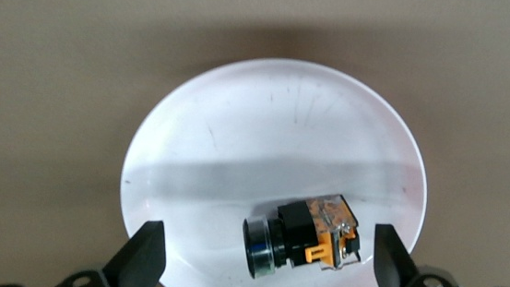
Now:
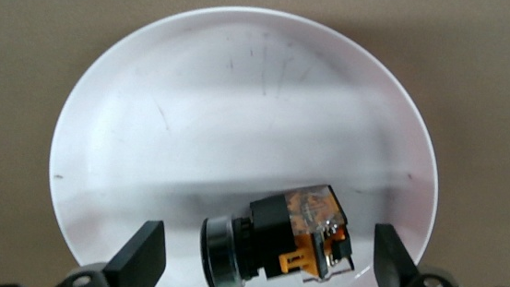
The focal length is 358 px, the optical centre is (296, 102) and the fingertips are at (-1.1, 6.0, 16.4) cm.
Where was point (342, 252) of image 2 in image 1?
[353, 247]
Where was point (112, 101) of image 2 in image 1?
[172, 122]
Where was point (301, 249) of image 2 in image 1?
[322, 244]
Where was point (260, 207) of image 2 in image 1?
[287, 210]
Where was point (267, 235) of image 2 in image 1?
[296, 233]
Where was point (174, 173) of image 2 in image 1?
[217, 180]
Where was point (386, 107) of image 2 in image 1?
[389, 135]
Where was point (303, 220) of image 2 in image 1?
[324, 222]
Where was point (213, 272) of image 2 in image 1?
[254, 260]
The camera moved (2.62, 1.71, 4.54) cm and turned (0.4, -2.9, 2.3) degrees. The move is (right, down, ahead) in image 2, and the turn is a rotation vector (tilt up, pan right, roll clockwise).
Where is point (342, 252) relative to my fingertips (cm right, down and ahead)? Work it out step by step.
Match in image 1: (353, 247)
Lens distortion: small
Without the rotation = (353, 247) rotated by (-0.4, 2.9, -2.3) degrees = (378, 249)
Shift in x = 378 - 342 = 36 px
Pixels from centre = 378 - 296 = 82 px
Depth = (focal length · move right - pixels from centre · move ahead) / shift = (358 · 2.62 - 82 · 4.54) / 36 = (937.96 - 372.28) / 36 = 565.68 / 36 = 15.7 cm
Right of the camera = (x - centre x) · depth / focal length = (342 - 296) · 15.7 / 358 = 2.0 cm
Down from the camera = (y - centre y) · depth / focal length = (252 - 102) · 15.7 / 358 = 6.6 cm
Offset = (right, down, depth) - fingertips = (2.0, 6.6, 15.7) - (-1.1, 6.0, 16.4) = (3.1, 0.6, -0.7) cm
Is that point where the fingertips would close? maybe
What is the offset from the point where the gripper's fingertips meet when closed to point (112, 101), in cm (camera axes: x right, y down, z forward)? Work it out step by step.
Match in image 1: (172, 122)
Lens distortion: small
Without the rotation = (172, 122) rotated by (-0.4, 2.9, -2.3) degrees = (193, 129)
Shift in x = 193 - 112 = 81 px
Pixels from centre = 193 - 296 = -103 px
Depth = (focal length · move right - pixels from centre · move ahead) / shift = (358 · 2.62 - (-103) · 4.54) / 81 = (937.96 - (-467.62)) / 81 = 1405.58 / 81 = 17.4 cm
Right of the camera = (x - centre x) · depth / focal length = (112 - 296) · 17.4 / 358 = -8.9 cm
Down from the camera = (y - centre y) · depth / focal length = (101 - 102) · 17.4 / 358 = 0.0 cm
Offset = (right, down, depth) - fingertips = (-8.9, 0.0, 17.4) - (-1.1, 6.0, 16.4) = (-7.8, -6.0, 1.0) cm
Is that point where the fingertips would close? no
